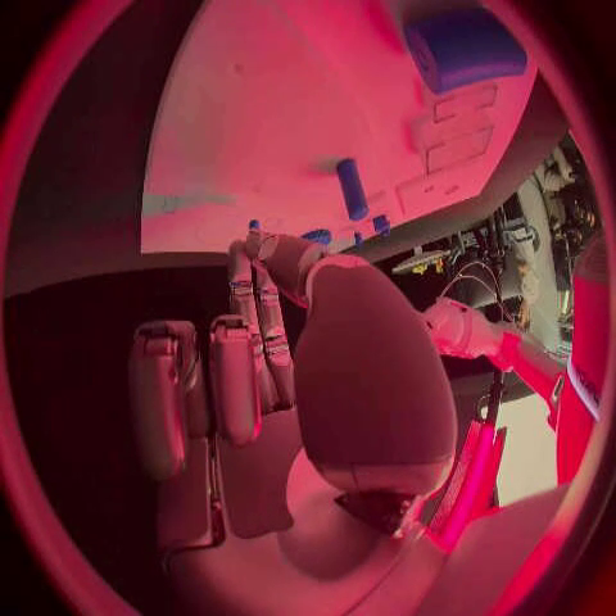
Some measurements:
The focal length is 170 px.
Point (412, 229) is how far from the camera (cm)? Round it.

approximately 38 centimetres

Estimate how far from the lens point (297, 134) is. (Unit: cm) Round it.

approximately 9 centimetres

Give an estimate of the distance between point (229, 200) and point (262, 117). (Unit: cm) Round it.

approximately 8 centimetres

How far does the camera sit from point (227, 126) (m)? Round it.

approximately 0.07 metres

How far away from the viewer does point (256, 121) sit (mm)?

approximately 78 millimetres

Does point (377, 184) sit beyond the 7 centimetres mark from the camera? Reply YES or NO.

YES

